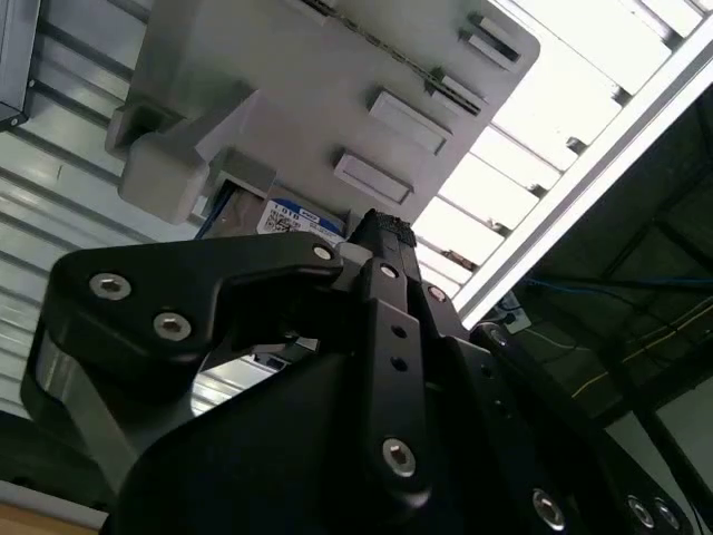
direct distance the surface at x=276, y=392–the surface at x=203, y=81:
26.6 centimeters
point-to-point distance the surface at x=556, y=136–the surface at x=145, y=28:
28.1 centimeters
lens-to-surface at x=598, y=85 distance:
28.9 centimeters
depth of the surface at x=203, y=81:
28.4 centimeters
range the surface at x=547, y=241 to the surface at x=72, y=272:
34.5 centimeters
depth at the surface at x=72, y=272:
7.0 centimeters
